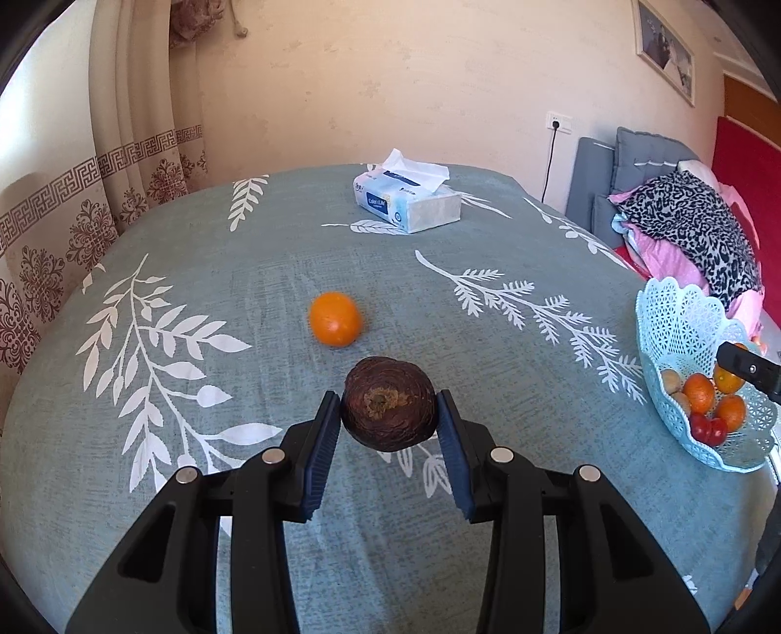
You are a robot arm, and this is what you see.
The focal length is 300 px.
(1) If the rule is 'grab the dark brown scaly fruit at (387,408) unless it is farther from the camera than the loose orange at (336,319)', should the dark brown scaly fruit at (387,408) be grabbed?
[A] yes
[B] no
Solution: A
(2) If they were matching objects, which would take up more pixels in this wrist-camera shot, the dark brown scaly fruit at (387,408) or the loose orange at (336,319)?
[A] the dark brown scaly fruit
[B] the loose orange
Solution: A
